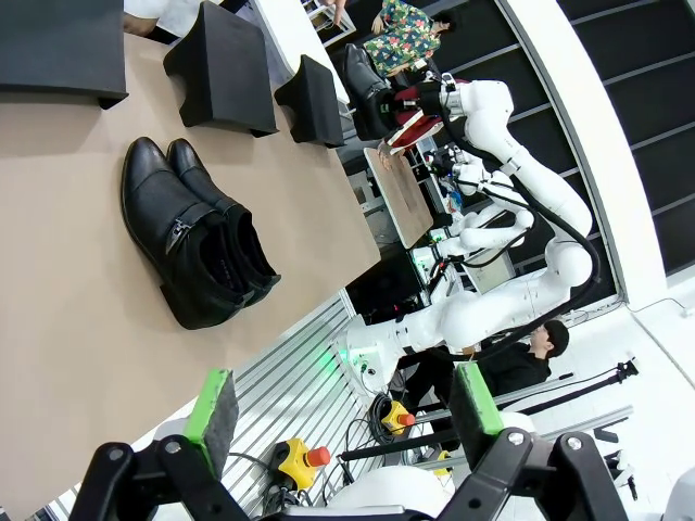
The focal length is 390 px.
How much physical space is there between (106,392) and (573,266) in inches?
37.66

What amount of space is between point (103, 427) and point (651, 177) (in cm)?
512.1

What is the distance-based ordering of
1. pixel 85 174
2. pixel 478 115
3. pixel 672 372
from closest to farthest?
pixel 85 174, pixel 478 115, pixel 672 372

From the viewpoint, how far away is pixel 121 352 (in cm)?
37.8

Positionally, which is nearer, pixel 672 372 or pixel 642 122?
pixel 672 372

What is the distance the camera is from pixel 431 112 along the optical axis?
94.2cm

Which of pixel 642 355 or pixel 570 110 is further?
pixel 570 110

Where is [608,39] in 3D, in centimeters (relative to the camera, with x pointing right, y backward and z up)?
(299.7, -325.4, 260.2)

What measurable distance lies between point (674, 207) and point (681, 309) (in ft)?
4.033

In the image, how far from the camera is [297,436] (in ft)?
2.612

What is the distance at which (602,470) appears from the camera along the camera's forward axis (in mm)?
77

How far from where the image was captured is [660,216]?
361.7 cm

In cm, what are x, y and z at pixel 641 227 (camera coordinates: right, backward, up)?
(343.6, -368.9, 45.8)

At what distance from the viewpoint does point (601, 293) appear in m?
4.198

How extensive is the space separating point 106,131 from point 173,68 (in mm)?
228

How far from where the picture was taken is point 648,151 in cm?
347.4

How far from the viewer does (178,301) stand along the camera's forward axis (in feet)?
1.482

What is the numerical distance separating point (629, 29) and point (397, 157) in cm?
352.6

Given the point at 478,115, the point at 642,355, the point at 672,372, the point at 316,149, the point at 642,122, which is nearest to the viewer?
the point at 478,115

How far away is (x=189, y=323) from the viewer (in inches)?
18.43

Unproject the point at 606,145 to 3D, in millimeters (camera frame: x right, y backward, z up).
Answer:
(2923, -3625, 1359)

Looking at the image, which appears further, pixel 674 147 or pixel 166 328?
pixel 674 147

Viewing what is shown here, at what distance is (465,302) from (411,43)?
2533 mm
